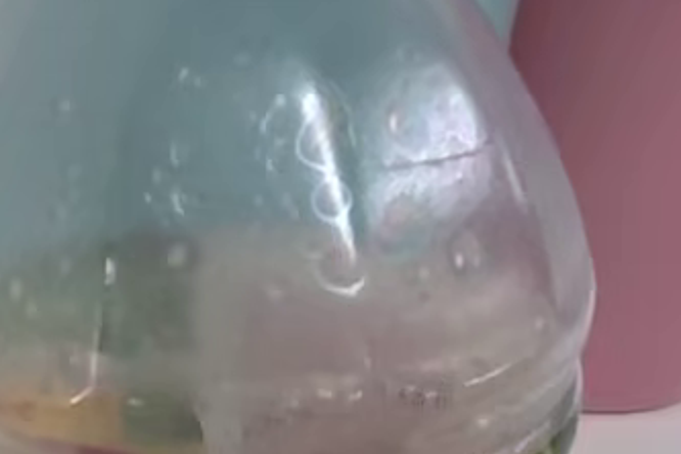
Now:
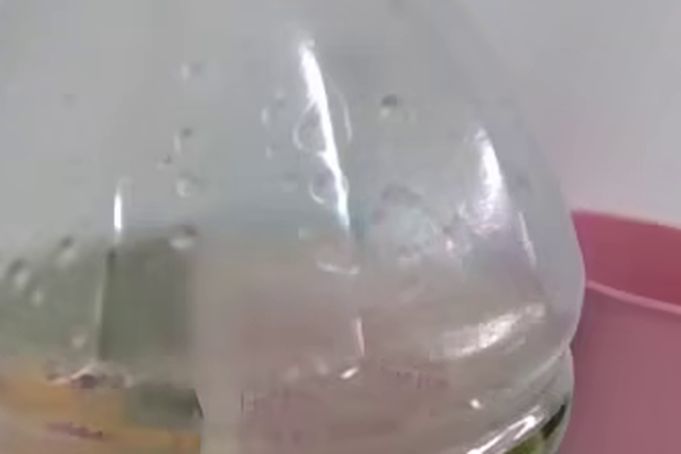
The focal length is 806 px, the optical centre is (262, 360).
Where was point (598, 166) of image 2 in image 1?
out of view
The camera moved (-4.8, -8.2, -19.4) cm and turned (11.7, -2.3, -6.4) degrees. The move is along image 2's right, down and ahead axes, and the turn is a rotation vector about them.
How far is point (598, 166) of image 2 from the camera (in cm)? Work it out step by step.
In image 1: out of view, so can't triangulate
Depth ≈ 50.3 cm
